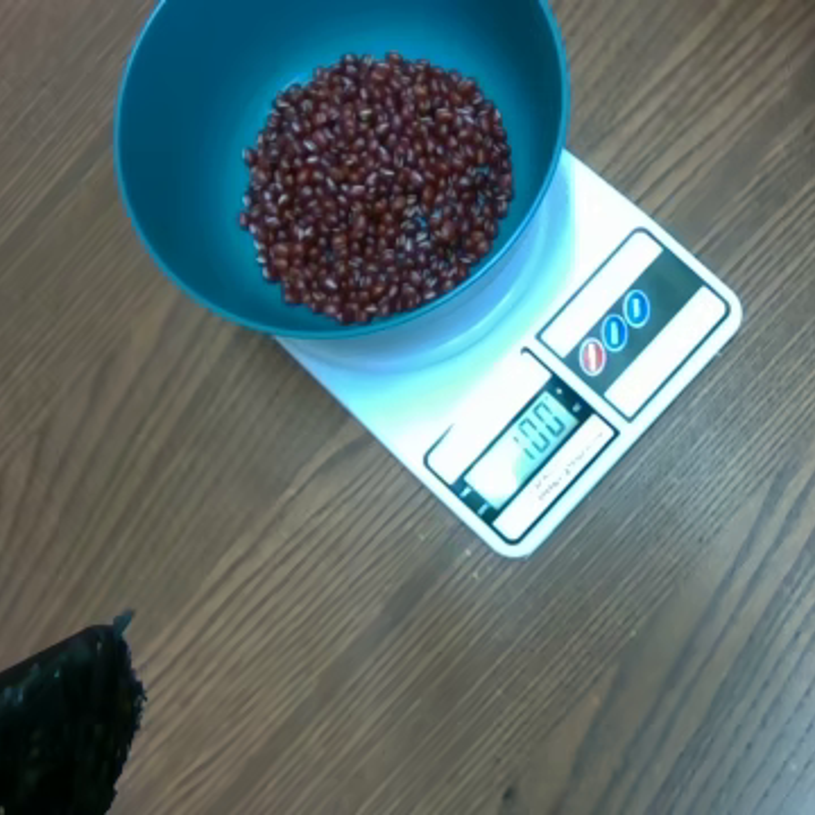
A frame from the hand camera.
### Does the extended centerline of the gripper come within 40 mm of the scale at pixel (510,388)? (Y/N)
N.

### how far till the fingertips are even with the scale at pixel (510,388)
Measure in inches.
Roughly 8.7 in.

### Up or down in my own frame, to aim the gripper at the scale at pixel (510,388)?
Down.

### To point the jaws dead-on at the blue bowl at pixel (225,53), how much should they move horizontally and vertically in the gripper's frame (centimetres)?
11.2 cm to the left and 7.2 cm up.

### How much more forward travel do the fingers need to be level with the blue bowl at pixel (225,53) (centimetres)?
Roughly 26.4 cm.

